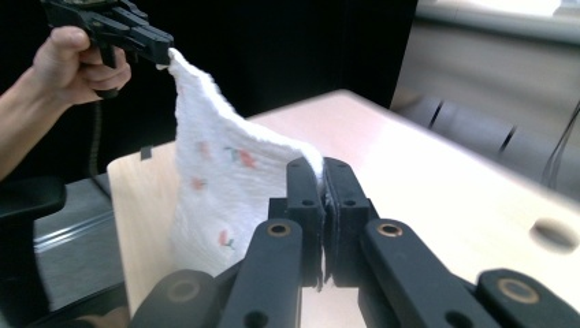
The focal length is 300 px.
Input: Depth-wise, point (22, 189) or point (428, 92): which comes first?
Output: point (22, 189)
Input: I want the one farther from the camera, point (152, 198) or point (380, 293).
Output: point (152, 198)
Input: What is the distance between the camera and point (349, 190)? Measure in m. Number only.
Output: 0.085
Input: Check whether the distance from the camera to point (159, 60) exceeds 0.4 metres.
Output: no
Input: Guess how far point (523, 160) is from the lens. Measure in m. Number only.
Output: 1.596
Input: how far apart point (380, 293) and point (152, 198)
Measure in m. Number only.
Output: 0.502
